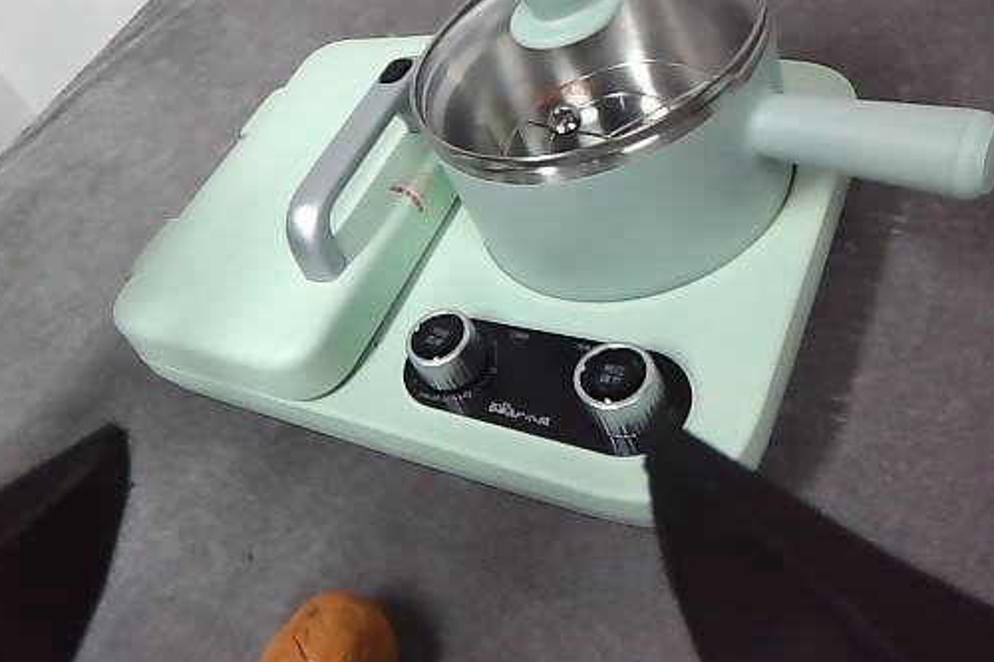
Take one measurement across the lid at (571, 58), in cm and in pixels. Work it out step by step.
True size ≈ 15.4 cm
Endpoints: (417, 77), (768, 34)
Apparent size = sqrt((768 - 417)^2 + (77 - 34)^2) = 354 px
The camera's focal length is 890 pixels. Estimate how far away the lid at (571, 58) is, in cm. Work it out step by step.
Distance = focal length * true size / apparent size = 890 * 15.4 / 354 = 38.7 cm
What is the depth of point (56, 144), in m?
0.920
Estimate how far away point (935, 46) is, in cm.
50.6
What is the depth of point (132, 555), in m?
0.497
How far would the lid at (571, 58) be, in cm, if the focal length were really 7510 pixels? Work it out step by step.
Distance = focal length * true size / apparent size = 7510 * 15.4 / 354 = 326.7 cm
